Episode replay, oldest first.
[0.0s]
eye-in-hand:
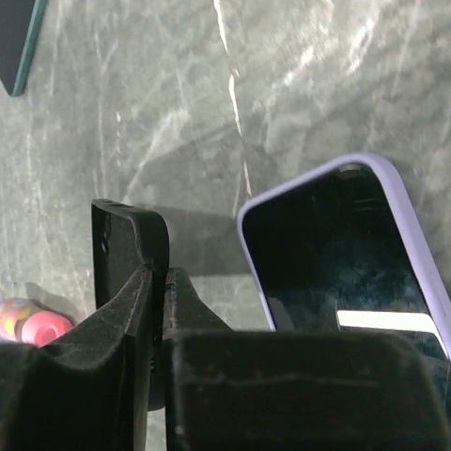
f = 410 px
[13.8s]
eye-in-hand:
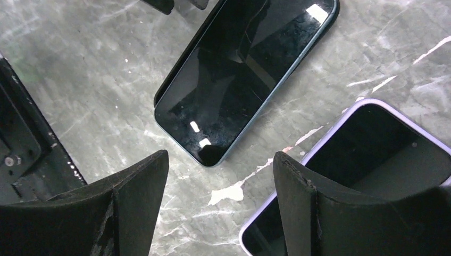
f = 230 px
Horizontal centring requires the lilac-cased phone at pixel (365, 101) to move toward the left.
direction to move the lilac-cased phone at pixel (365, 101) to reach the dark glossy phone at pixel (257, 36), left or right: left
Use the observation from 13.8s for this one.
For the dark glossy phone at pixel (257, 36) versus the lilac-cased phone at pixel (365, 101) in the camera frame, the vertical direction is up.
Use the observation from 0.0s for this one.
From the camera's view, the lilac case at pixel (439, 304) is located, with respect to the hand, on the right.
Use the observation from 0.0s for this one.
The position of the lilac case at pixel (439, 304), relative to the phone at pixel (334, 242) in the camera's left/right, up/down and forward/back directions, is 1.0 in right, 0.8 in down and 1.0 in back.
